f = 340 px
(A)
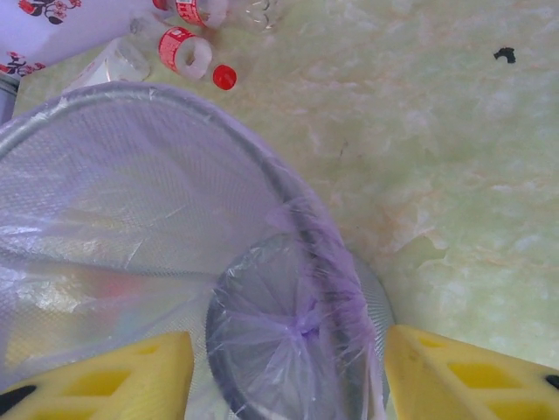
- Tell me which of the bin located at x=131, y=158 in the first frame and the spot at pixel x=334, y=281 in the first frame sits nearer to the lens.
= spot at pixel x=334, y=281 in the first frame
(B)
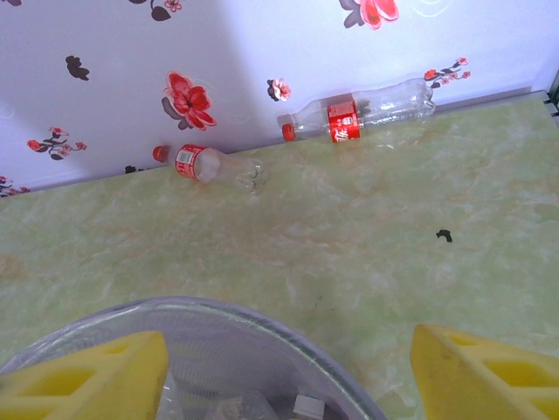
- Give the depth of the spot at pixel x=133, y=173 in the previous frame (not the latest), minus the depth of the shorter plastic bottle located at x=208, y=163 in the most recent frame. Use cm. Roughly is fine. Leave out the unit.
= -35
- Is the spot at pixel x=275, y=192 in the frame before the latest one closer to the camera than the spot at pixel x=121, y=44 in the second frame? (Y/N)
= Y
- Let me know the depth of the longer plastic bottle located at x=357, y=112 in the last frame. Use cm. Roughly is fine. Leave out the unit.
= 56
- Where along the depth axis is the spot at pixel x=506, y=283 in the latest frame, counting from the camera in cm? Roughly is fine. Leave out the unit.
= 39
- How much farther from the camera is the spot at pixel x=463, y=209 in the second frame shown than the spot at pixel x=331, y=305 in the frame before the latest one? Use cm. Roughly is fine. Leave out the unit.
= 37
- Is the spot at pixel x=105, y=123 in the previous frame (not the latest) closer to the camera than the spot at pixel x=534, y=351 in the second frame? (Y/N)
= Y
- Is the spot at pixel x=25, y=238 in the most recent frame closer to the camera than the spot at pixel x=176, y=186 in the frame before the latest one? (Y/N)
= N
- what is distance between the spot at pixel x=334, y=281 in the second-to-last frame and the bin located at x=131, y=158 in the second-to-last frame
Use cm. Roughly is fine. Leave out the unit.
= 17
